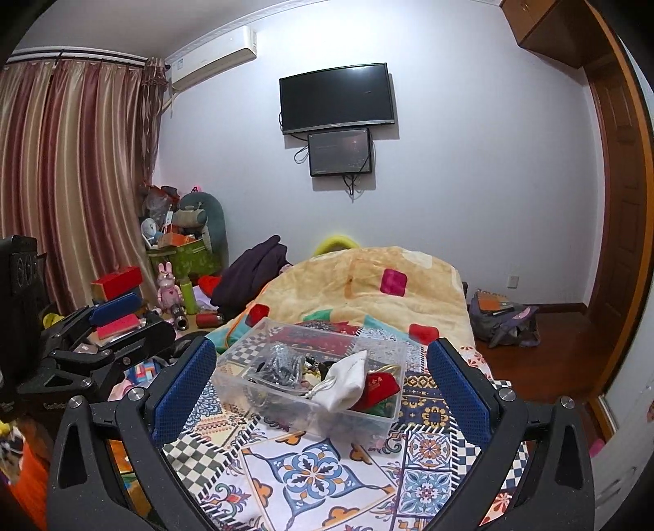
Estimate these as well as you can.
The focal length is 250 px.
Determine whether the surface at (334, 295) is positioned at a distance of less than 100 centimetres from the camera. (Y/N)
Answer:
Y
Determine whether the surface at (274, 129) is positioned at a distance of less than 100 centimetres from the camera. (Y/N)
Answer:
N
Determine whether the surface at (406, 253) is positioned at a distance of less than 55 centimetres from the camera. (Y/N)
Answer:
N
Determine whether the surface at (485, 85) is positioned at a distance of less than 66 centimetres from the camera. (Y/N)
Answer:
N
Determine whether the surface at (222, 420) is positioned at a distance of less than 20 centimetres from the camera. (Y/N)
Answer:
N
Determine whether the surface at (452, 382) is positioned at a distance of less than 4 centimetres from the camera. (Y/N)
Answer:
N
